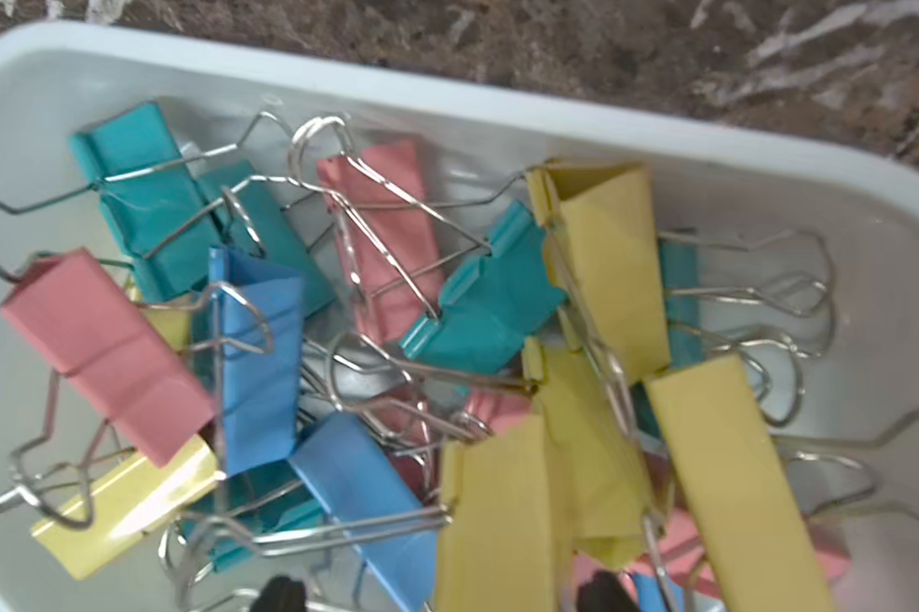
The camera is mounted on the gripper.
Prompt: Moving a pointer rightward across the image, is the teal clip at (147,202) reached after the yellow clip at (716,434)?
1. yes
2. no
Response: 2

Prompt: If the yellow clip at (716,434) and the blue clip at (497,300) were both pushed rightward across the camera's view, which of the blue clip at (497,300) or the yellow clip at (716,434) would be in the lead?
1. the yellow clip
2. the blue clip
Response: 1

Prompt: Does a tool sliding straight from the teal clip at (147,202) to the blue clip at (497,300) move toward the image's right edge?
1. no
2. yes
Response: 2

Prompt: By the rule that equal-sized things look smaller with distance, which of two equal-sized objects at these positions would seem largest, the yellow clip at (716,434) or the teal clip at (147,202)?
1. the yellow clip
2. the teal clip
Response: 1

